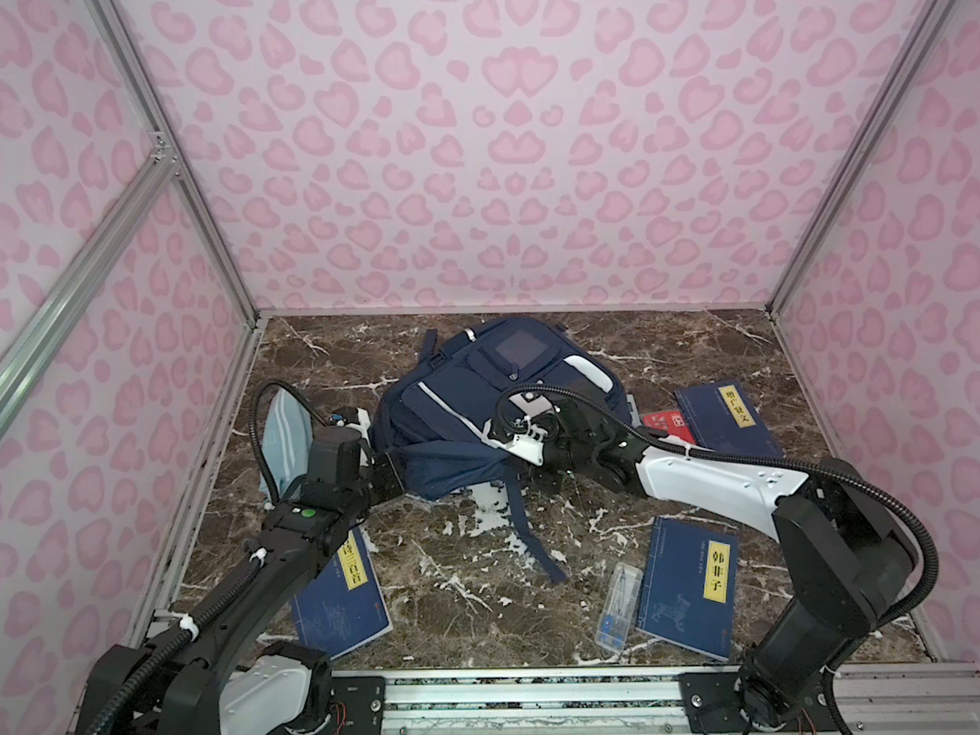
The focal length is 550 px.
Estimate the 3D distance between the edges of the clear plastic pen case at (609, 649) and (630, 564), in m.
0.126
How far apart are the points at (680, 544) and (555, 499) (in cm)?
21.0
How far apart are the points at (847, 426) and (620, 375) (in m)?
0.431
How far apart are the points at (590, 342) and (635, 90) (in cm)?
48.8
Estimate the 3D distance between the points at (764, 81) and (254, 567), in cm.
100.9
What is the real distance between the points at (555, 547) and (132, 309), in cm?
78.0
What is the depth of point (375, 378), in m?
1.113
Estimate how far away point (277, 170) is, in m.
1.006
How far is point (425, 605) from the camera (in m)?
0.837
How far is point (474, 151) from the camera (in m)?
0.988
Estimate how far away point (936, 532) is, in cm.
84.8
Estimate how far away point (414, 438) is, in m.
0.905
